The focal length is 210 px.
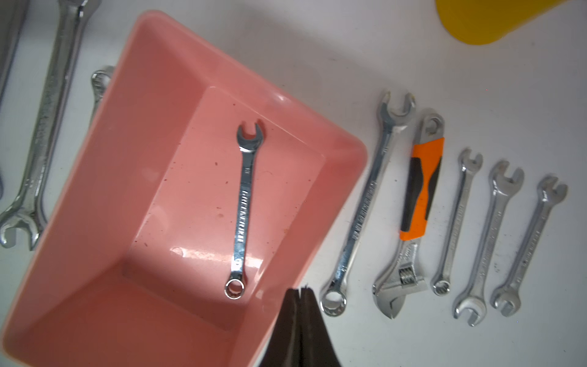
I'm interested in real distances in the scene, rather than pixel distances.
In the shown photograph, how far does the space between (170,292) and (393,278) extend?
0.793 feet

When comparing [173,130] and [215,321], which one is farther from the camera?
[215,321]

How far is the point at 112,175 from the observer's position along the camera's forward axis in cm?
15.5

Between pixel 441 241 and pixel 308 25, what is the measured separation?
0.259m

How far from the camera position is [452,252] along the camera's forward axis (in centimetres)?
23.4

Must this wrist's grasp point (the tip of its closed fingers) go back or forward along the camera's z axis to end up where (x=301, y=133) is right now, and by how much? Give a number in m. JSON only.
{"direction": "forward", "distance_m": 0.097}

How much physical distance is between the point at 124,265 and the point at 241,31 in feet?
0.816

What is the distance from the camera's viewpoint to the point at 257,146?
0.203m

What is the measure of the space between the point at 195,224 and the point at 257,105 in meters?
0.129

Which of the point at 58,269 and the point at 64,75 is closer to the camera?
the point at 58,269

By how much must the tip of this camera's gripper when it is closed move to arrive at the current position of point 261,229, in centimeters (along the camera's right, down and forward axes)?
(-3.4, -0.5, 12.3)

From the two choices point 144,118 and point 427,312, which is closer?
point 144,118

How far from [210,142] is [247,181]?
0.167ft

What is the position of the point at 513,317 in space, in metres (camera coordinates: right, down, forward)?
(0.268, 0.152, 0.250)

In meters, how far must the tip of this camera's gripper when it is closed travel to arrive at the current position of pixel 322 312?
0.165

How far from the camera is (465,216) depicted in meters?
0.232

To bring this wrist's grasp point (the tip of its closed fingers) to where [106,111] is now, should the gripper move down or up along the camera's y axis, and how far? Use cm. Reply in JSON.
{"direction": "up", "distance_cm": 9.2}

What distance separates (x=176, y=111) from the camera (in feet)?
0.584

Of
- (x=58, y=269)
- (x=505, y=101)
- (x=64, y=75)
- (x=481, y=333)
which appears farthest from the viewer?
(x=481, y=333)

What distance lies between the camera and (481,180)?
0.749ft

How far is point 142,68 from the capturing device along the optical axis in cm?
13.2

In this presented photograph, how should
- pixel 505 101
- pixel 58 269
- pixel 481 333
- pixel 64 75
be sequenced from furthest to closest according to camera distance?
pixel 481 333 > pixel 505 101 > pixel 64 75 > pixel 58 269

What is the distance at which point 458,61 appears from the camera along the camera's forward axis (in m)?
0.213

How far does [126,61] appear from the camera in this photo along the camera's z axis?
0.121 m

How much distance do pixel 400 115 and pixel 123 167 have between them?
25.7 cm

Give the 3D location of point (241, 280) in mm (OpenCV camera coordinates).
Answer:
(-55, 97, 220)

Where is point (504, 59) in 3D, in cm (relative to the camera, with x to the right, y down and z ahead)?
(22.2, -12.1, 21.5)
